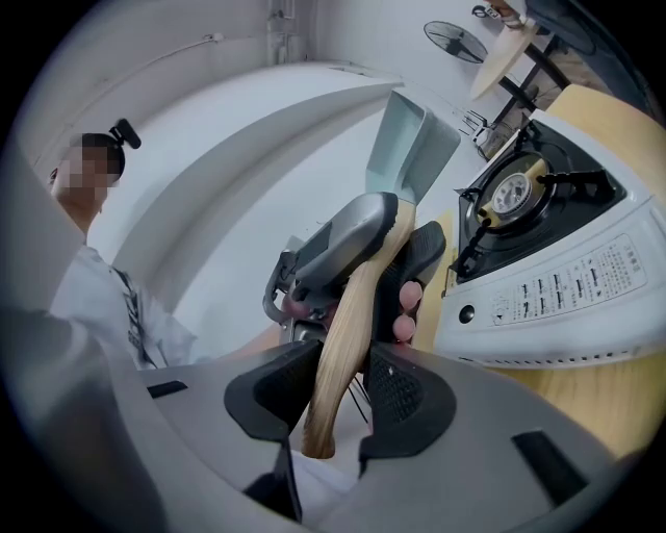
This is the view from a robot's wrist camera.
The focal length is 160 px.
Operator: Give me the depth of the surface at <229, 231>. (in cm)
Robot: 40.8cm
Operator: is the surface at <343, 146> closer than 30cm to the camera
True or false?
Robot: false
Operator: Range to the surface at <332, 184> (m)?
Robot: 0.530m
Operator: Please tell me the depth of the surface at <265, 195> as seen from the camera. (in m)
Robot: 0.471m
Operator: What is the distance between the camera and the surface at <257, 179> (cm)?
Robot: 48.8cm
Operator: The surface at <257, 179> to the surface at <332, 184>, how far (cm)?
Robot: 27.1cm
